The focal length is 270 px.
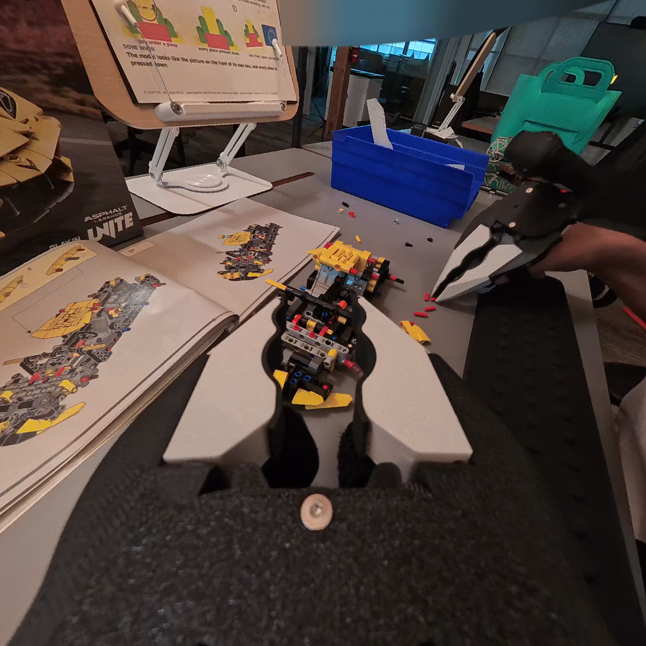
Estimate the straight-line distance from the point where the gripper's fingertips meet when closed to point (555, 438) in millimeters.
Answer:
209

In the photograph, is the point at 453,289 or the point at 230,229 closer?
the point at 453,289

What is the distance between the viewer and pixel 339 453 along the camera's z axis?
0.656 ft

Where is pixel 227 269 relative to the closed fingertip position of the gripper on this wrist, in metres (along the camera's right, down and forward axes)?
(-0.115, -0.051, 0.175)

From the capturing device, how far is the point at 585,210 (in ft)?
3.285

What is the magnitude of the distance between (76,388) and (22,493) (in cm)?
6.7

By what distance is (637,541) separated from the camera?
192mm

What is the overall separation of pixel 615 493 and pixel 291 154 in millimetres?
852

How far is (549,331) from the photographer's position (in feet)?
0.985

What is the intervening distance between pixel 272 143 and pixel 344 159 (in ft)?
10.571

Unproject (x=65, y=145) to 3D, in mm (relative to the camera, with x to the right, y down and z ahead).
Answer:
(-247, -170, 260)

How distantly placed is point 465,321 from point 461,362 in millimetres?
72

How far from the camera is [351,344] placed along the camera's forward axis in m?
0.242

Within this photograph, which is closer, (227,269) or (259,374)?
(259,374)

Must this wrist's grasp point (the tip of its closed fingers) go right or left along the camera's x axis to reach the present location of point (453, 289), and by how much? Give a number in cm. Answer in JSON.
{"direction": "right", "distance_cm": 15.8}

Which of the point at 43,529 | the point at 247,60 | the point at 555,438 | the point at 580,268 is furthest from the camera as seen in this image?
the point at 247,60

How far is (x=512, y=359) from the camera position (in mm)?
264

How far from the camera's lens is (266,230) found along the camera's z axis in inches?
16.45

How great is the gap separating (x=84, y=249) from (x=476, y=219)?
0.441 metres

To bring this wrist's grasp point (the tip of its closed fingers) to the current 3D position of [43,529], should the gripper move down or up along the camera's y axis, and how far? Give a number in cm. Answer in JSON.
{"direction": "down", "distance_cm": 12.8}

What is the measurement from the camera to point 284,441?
0.654ft

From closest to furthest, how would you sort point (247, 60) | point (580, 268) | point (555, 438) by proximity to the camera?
point (555, 438) → point (580, 268) → point (247, 60)

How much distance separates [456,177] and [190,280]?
0.455 metres

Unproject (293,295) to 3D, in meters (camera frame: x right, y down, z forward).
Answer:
(-0.028, -0.026, 0.264)

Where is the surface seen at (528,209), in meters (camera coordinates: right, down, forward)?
(0.223, -0.124, 0.294)

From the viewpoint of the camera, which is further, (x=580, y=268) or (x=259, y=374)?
(x=580, y=268)

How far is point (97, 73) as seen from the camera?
0.275 m
